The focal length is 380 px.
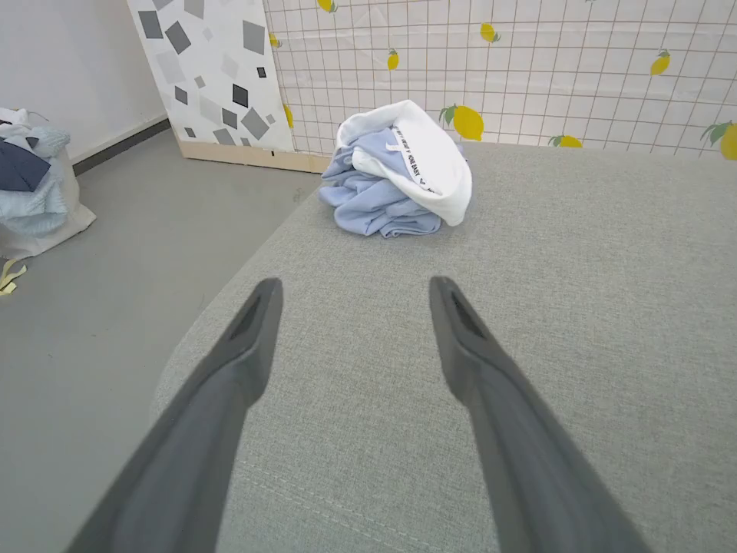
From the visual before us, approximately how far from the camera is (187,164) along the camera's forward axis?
1.461m

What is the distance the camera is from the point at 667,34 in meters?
0.750

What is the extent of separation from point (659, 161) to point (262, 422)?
1.673 feet

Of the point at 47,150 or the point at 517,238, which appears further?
the point at 47,150

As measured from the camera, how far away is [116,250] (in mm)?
1051

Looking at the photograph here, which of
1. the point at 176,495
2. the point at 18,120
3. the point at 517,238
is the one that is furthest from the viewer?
the point at 18,120

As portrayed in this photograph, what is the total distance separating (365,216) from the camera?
1.218 feet

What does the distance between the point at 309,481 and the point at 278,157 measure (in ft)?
4.046

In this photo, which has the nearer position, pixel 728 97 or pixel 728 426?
pixel 728 426

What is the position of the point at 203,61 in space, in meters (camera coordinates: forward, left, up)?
(1.143, 0.535, 0.700)

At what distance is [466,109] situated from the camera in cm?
98.0

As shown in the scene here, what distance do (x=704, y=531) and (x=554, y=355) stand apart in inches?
4.41

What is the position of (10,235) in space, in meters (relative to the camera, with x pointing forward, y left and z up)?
(0.969, 1.026, 0.116)

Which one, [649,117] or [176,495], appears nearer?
[176,495]

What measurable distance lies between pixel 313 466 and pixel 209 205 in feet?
3.746

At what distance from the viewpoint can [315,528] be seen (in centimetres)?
21.6

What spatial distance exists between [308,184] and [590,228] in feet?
3.312

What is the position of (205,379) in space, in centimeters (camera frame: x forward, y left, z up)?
(7.2, 3.2, -2.0)

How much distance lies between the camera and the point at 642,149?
900mm

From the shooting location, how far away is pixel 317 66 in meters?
1.034

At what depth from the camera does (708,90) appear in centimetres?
78.5

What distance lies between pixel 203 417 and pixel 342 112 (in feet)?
3.780

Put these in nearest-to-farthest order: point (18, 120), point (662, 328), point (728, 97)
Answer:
point (662, 328)
point (728, 97)
point (18, 120)
